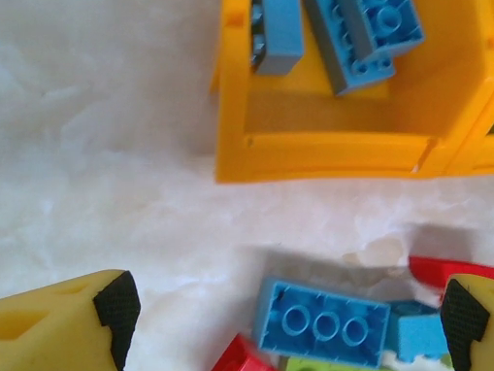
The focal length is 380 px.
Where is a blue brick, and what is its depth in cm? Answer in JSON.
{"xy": [304, 320], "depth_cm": 18.4}
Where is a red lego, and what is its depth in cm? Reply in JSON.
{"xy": [239, 364], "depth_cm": 16.8}
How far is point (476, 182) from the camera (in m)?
0.249
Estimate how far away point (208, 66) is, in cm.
21.0
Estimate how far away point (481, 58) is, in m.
0.166
